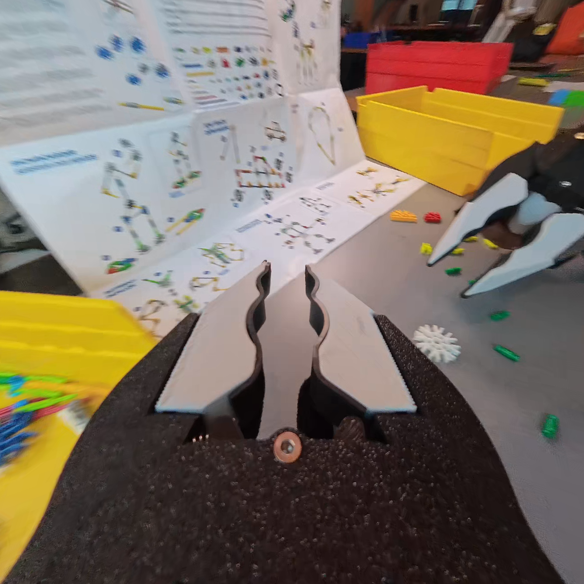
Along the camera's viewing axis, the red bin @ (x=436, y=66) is 555 mm out.
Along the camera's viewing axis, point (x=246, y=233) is 365 mm out.
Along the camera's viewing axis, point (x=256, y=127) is 355 mm out.
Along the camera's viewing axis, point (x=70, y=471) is 52 mm out.
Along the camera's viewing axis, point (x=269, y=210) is 407 mm out.
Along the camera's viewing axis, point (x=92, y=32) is 207 mm out.
